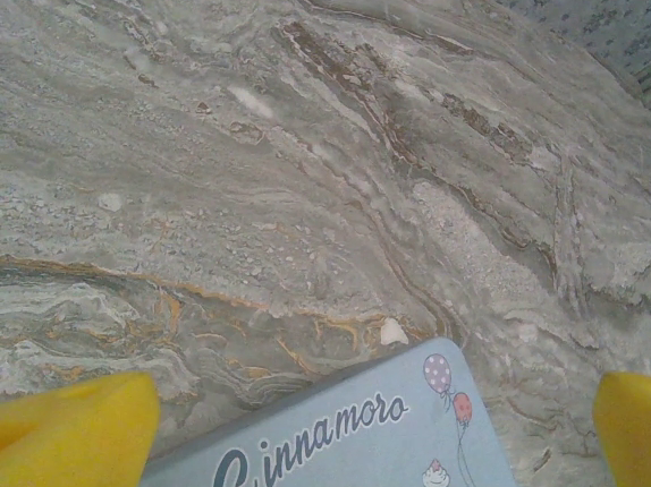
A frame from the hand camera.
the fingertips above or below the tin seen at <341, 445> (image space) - above
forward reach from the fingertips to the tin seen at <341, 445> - 42 mm
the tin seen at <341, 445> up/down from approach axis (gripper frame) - down 71 mm
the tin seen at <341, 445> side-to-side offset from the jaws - left 9 mm
